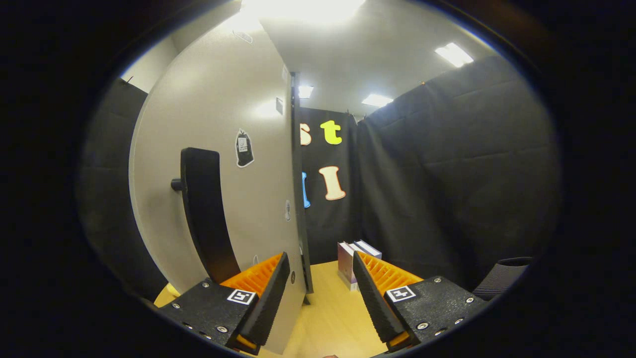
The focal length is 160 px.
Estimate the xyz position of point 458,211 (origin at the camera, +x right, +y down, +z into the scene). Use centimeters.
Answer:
(76.0, 16.7, 66.2)

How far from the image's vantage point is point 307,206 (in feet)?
4.413

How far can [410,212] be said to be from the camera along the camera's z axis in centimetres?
97.9

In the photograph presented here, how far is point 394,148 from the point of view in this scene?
1.134 meters

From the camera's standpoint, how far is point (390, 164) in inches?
46.23

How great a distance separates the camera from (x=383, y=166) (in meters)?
1.231

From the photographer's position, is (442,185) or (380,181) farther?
(380,181)

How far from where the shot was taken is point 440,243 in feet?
2.408

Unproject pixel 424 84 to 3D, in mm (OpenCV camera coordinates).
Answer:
(742, -846, 778)

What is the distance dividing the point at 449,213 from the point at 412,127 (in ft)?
2.335

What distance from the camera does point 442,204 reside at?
76.4 centimetres

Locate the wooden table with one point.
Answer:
[328, 313]

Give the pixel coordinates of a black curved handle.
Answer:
[203,214]

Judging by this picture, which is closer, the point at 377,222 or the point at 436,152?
the point at 436,152

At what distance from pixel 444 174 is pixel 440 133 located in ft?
0.975

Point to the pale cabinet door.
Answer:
(224, 114)

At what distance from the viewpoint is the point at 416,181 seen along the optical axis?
0.957m

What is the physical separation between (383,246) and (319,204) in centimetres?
65.8

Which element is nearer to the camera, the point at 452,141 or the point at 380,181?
the point at 452,141

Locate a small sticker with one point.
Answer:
[244,148]

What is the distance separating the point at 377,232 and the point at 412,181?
1.704 feet
